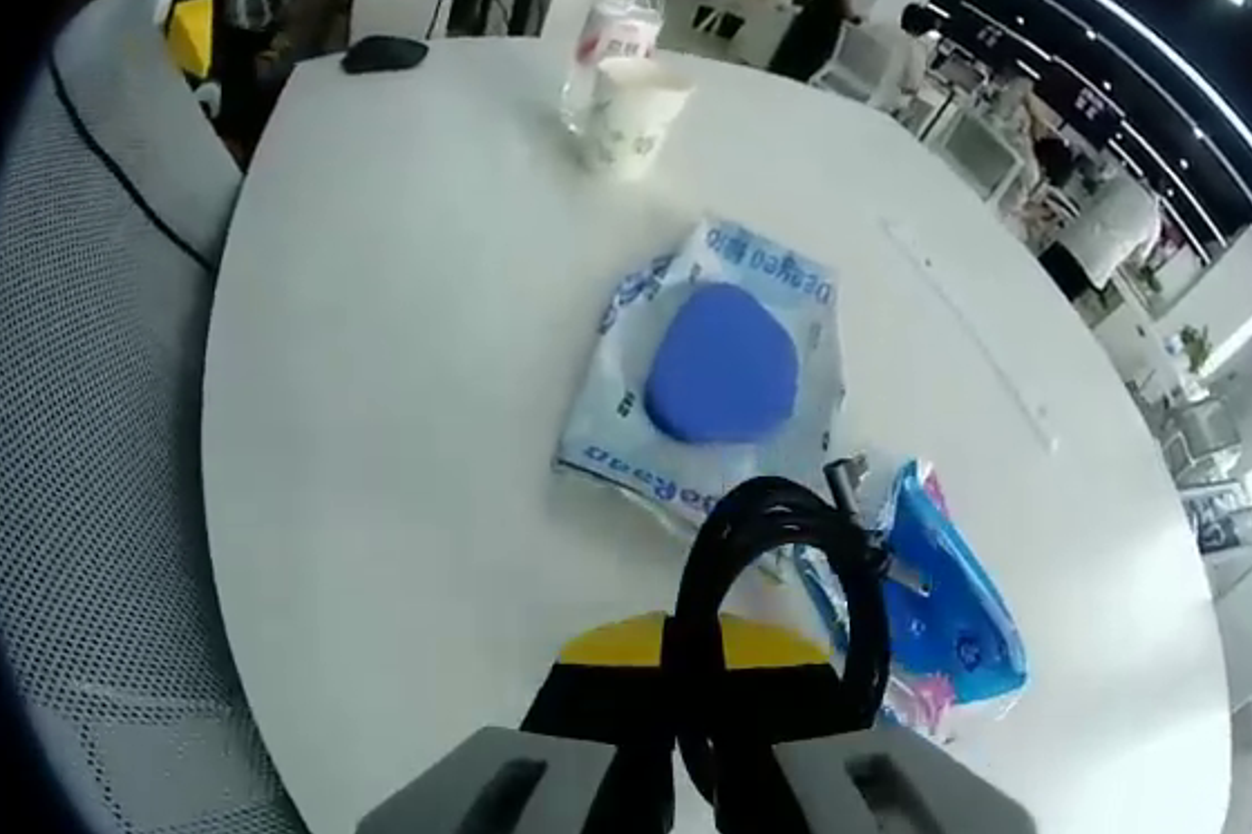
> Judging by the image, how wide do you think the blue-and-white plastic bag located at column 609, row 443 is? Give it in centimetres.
12 cm wide.
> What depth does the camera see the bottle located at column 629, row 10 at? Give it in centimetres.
The camera is 25 cm from the bottle located at column 629, row 10.
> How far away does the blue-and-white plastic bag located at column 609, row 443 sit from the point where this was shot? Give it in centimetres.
19 cm, roughly.
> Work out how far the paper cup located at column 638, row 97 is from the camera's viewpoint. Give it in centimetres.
Roughly 25 cm from the viewpoint.
